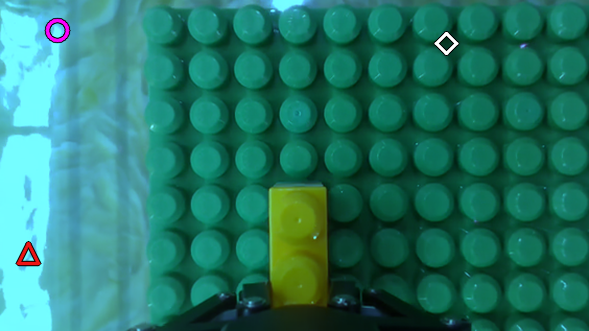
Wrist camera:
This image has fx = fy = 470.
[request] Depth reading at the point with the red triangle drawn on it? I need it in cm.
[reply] 39.9 cm
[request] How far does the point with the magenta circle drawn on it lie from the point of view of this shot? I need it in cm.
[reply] 39.6 cm
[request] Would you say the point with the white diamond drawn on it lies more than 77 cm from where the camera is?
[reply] No
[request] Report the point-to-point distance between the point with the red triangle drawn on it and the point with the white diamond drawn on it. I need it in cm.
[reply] 37.0 cm
